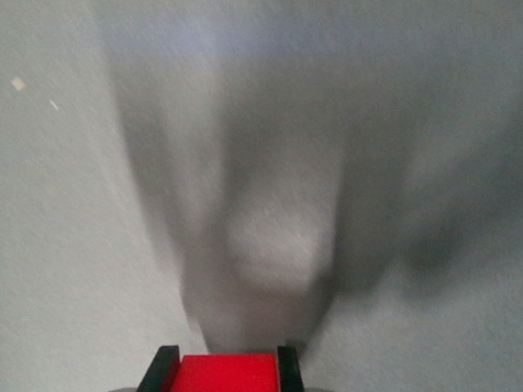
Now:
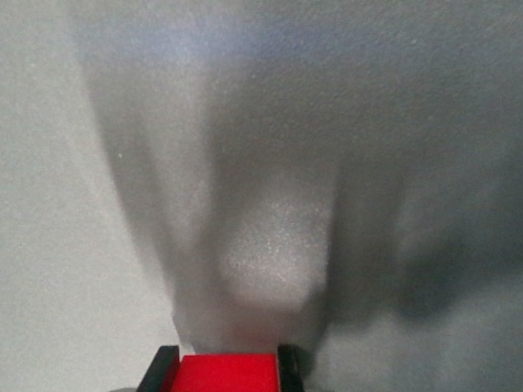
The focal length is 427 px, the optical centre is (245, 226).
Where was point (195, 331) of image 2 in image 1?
[205, 316]
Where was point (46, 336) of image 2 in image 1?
[61, 324]
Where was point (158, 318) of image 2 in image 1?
[169, 304]
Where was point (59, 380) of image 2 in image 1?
[72, 368]
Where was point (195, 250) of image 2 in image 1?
[207, 238]
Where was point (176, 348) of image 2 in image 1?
on the gripper
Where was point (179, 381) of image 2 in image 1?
on the gripper
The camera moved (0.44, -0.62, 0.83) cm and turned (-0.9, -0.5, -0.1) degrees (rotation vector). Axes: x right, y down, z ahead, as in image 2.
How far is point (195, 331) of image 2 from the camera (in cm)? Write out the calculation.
Same point in image 1: (205, 316)
Lens distortion: small
Without the rotation = (205, 316) rotated by (0.9, 0.5, 0.1) degrees = (209, 309)
Shift in y = 309 - 331 = -22 px
Pixels from centre = 309 - 226 = 83 px
Depth = (focal length × move down - pixels from centre × move ahead) / shift = (427 × (-0.62) - 83 × 0.83) / (-22) = (-264.74 - 68.89) / (-22) = -333.63 / (-22) = 15.2 cm
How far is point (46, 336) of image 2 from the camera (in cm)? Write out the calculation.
Same point in image 1: (61, 324)
Lens distortion: small
Without the rotation = (61, 324) rotated by (0.9, 0.5, 0.1) degrees = (66, 316)
Shift in x = 66 - 46 = 20 px
Pixels from centre = 66 - 245 = -179 px
Depth = (focal length × move right - pixels from centre × move ahead) / shift = (427 × 0.44 - (-179) × 0.83) / 20 = (187.88 - (-148.57)) / 20 = 336.45 / 20 = 16.8 cm
